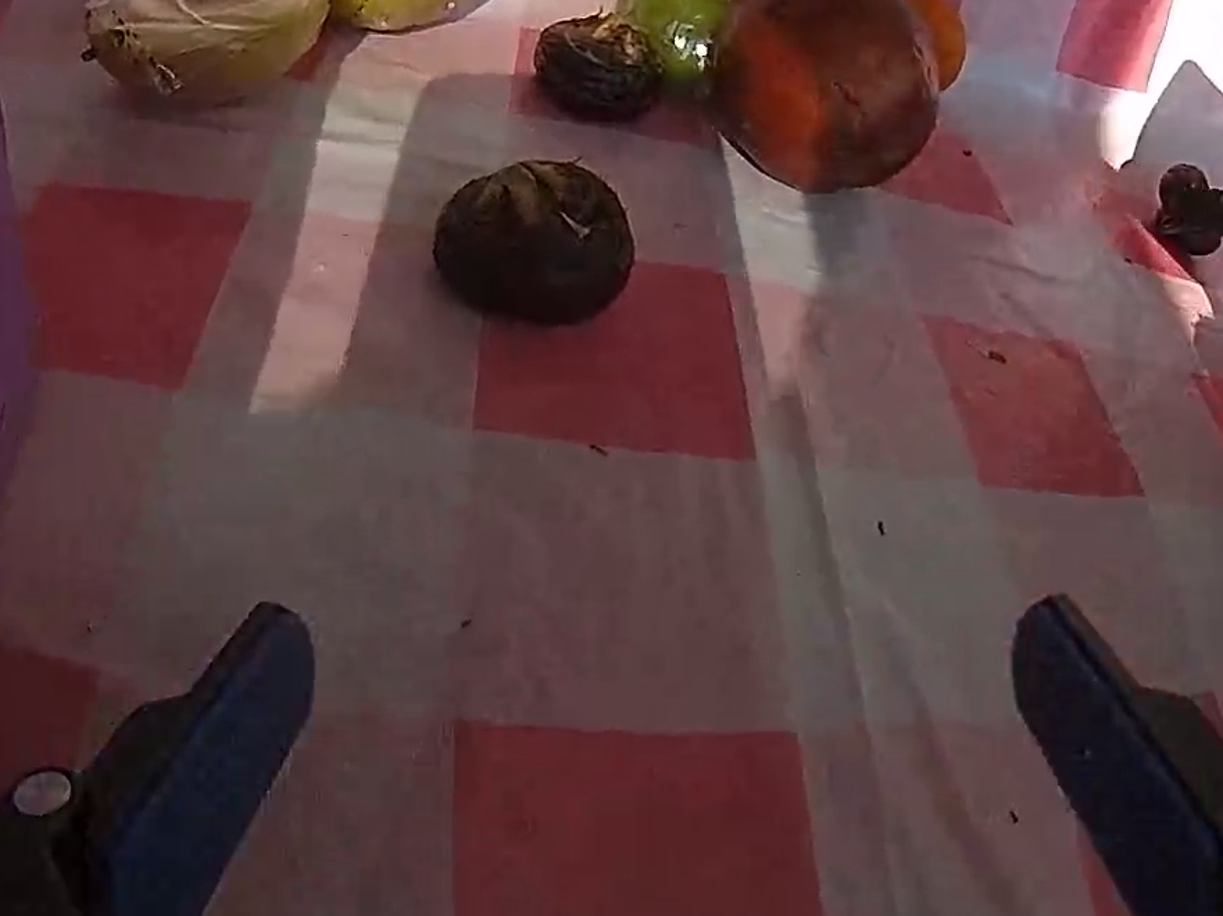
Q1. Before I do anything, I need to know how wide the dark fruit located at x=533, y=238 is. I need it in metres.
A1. Around 0.041 m, I'd say.

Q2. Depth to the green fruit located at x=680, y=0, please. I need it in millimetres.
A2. The camera is 251 mm from the green fruit located at x=680, y=0.

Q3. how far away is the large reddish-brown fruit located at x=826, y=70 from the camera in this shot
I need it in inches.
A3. It's 8.1 in away.

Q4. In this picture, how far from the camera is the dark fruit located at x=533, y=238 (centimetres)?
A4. Depth: 16.9 cm.

